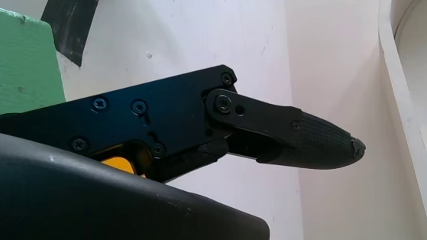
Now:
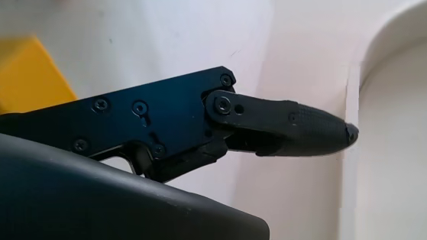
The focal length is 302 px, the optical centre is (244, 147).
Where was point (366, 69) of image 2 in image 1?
[395, 23]
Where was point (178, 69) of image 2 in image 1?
hidden
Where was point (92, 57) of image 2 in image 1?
hidden
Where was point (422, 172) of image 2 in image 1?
out of view
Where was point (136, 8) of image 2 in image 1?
[173, 37]
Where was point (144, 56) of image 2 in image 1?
hidden
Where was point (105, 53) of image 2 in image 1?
hidden
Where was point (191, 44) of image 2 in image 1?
[227, 56]
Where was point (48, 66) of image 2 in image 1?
hidden
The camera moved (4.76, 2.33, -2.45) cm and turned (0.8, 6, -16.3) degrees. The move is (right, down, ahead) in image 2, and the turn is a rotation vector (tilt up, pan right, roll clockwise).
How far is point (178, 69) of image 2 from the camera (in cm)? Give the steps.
Match in image 1: hidden, so can't triangulate
Depth by eye ≈ 42.2 cm
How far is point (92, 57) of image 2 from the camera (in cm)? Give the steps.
Match in image 1: hidden, so can't triangulate
Depth by eye ≈ 26.9 cm
